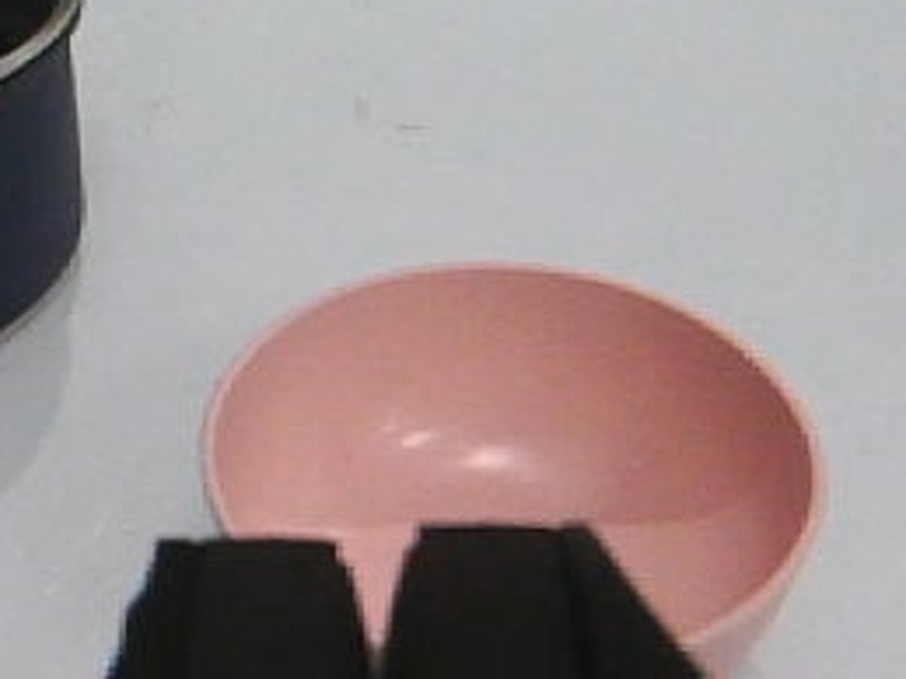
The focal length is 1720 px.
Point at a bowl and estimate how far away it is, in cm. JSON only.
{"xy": [519, 446], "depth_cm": 43.7}
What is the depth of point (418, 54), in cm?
65.2
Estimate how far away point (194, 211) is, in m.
0.556
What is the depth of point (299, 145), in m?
0.593
